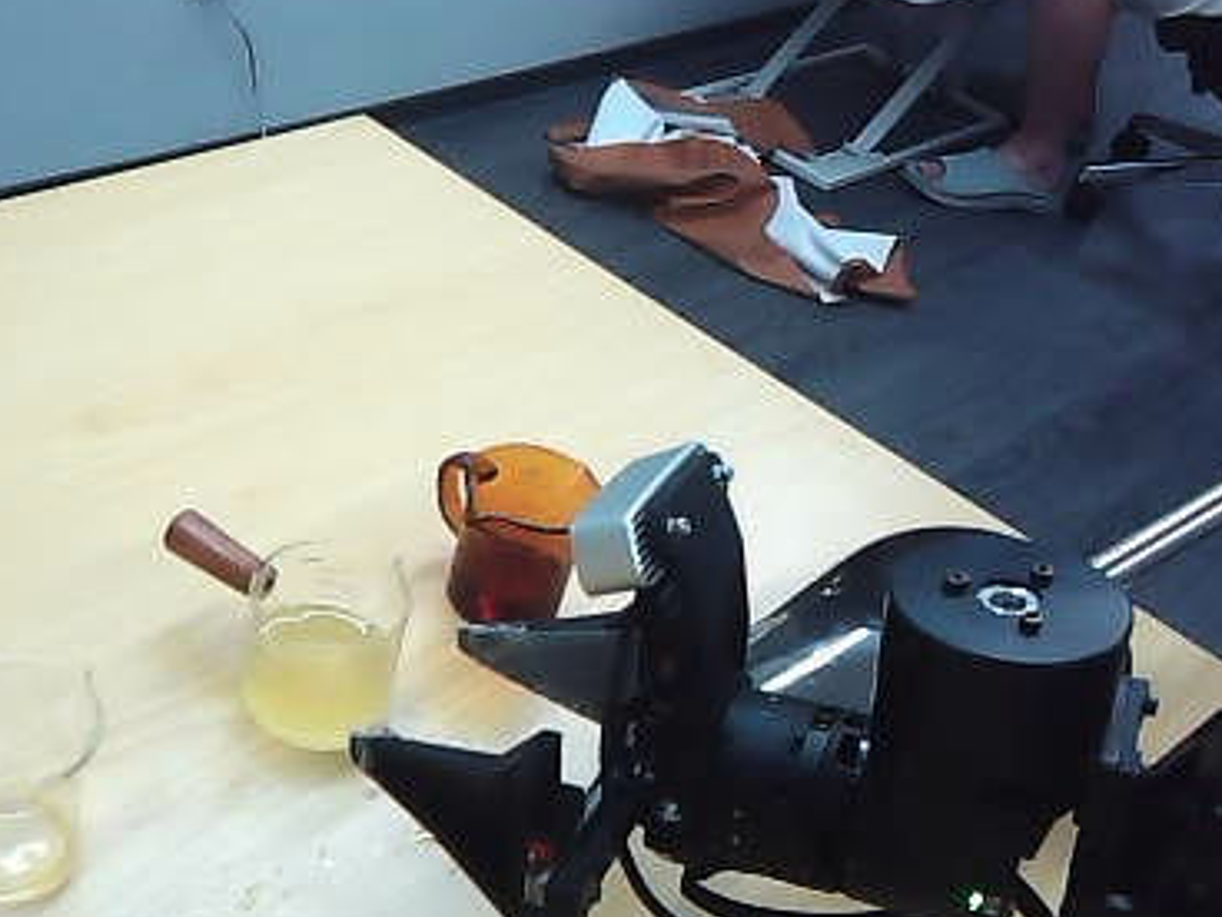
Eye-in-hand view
Please say whether the pale yellow liquid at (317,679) appears left or right of the cup in the photo.
right
The reddish-brown handle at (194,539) is the target. Which way does the cup have to move in the image to reach it, right or left?
right
Please say whether the pale yellow liquid is too wide for gripper fingers that open to 2 centimetres.
yes
Take the cup as the reference point: in the frame, is the reddish-brown handle up or down from it?
up
